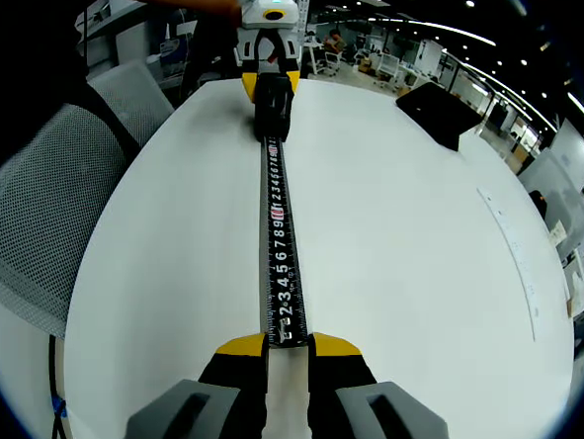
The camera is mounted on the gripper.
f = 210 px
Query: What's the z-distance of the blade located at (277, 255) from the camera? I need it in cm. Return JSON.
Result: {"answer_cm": 14.7}
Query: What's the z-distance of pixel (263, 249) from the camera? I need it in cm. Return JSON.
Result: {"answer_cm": 15.3}
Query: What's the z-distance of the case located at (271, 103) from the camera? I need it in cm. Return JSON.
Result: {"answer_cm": 22.6}
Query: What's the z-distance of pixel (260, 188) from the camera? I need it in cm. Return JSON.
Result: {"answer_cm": 19.5}
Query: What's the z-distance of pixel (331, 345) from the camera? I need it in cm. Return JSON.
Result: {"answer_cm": 8.4}
